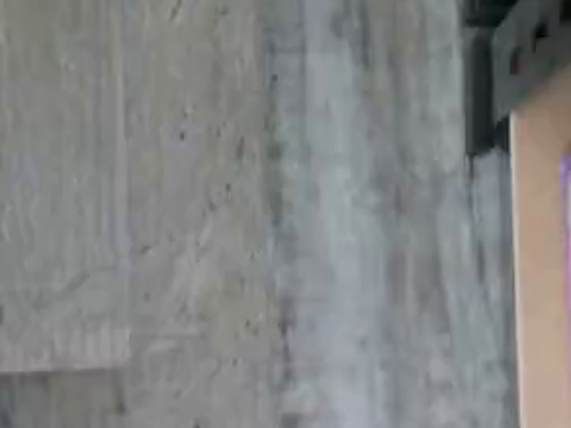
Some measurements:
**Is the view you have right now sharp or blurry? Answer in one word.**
Blurry

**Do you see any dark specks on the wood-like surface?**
Yes, several small ones.

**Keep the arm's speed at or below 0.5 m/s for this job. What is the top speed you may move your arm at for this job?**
I may move my arm at up to 0.5 m/s.

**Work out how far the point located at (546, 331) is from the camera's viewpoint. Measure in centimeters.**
~41.3 cm

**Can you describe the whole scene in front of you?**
I'm looking at a weathered, grey-brown surface with a wood-like grain and small dark specks. Along the right edge there is a tan strip with a bit of purple beside it, and a dark grey part with holes sits in the upper right corner. The picture is rather blurry.

